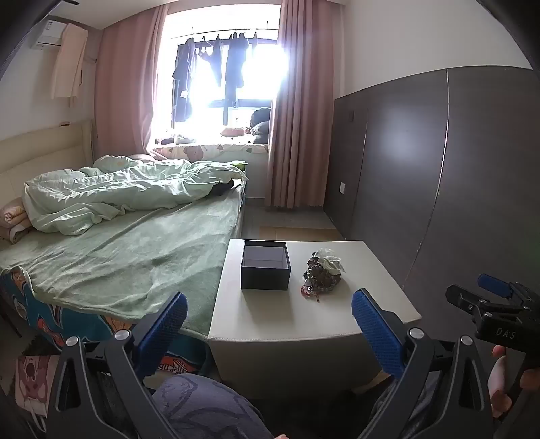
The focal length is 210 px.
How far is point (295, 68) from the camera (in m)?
1.447
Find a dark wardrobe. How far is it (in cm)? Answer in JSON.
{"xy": [435, 156], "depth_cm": 61.6}
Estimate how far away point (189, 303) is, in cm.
38.9
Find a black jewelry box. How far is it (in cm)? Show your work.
Location: (265, 268)
Opposite edges: (241, 264), (290, 266)
Apparent span = sqrt((290 - 241)^2 + (266 - 264)^2) = 49 px
True span ≈ 10.8 cm
Distance from the camera = focal length * true span / apparent span = 210 * 10.8 / 49 = 46.3 cm
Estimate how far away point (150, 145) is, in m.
1.744
